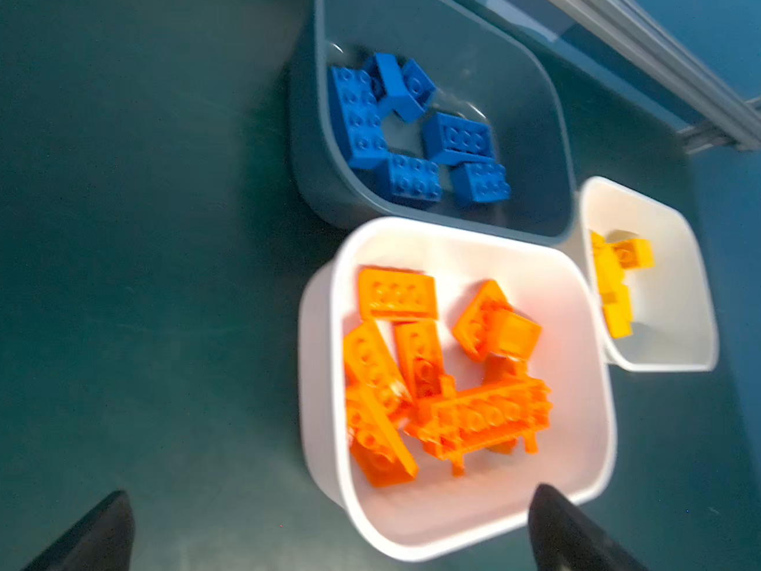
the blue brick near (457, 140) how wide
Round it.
4 cm, roughly.
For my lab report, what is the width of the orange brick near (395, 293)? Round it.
Around 3 cm across.
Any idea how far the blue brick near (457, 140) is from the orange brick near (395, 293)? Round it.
It's about 14 cm.
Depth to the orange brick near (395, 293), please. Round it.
The orange brick near (395, 293) sits about 27 cm away.
